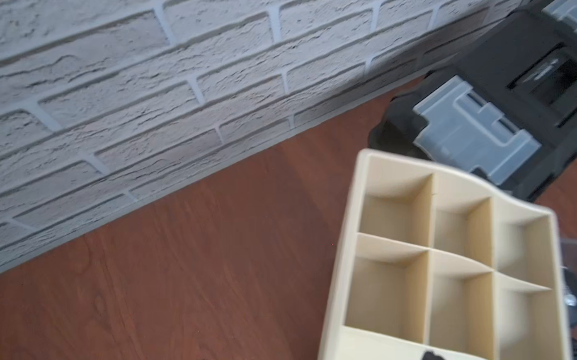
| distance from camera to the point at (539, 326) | 6.6 inches. |
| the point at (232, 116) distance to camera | 19.3 inches. |
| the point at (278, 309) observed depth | 16.5 inches. |
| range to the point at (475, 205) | 8.0 inches. |
